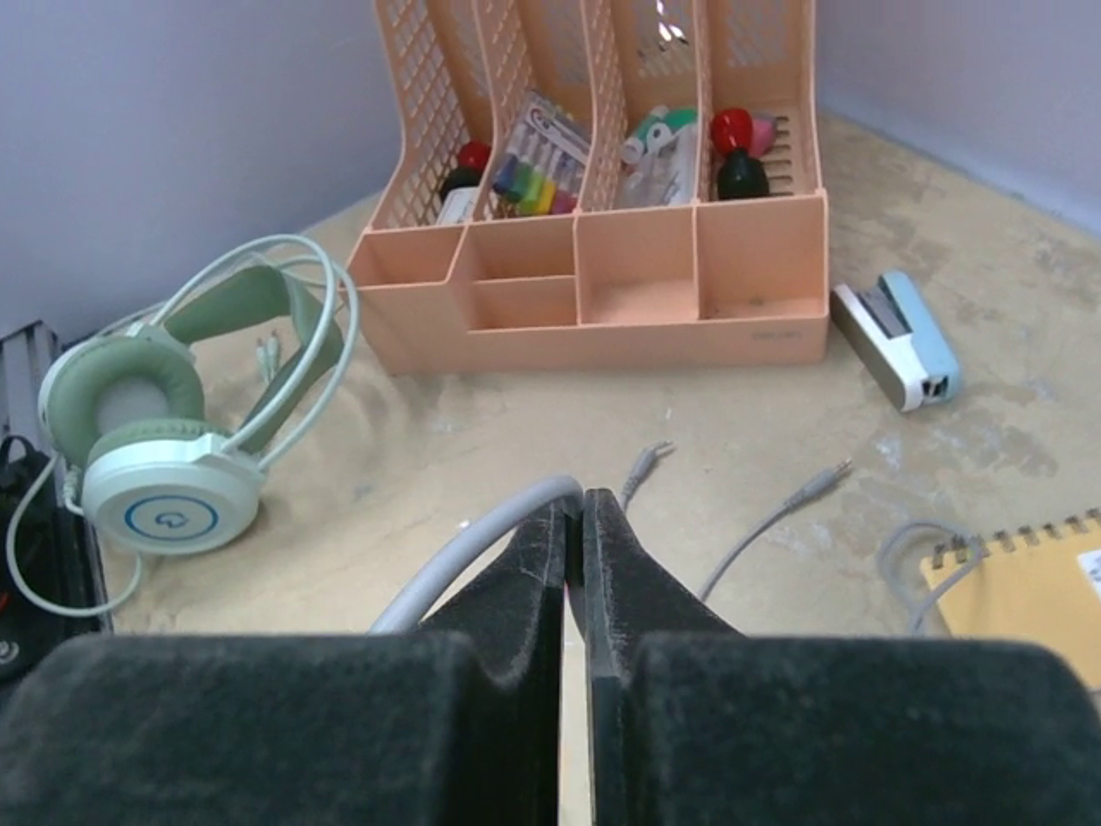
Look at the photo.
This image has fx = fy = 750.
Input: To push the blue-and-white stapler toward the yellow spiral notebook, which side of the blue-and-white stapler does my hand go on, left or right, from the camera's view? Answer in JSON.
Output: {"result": "left"}
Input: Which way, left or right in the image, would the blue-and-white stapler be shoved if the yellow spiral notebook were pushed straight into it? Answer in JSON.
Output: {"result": "left"}
